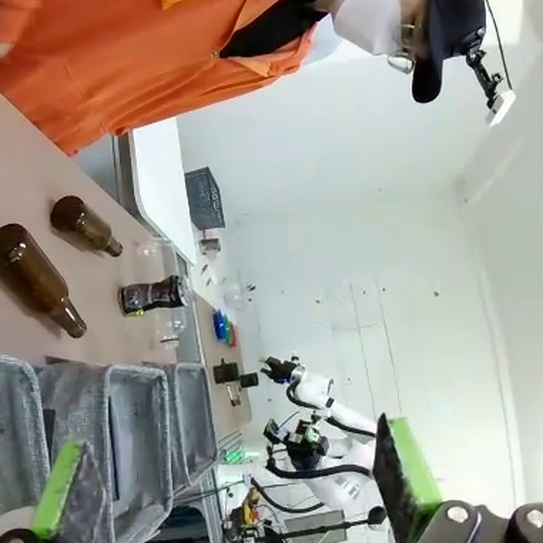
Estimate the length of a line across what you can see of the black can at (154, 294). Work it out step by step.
Physical size ≈ 13.3 cm
Edges: (118, 301), (187, 289)
Size in pixels = √((187 − 118)² + (301 − 289)²) = 70 px
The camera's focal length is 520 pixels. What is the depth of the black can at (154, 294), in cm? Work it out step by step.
Distance from the camera = focal length × physical size / size in pixels = 520 × 13.3 / 70 = 98.8 cm
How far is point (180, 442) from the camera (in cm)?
85.4
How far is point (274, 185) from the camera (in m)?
3.472
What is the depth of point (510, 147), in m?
2.599
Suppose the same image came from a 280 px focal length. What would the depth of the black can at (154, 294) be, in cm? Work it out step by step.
Distance from the camera = focal length × physical size / size in pixels = 280 × 13.3 / 70 = 53.2 cm
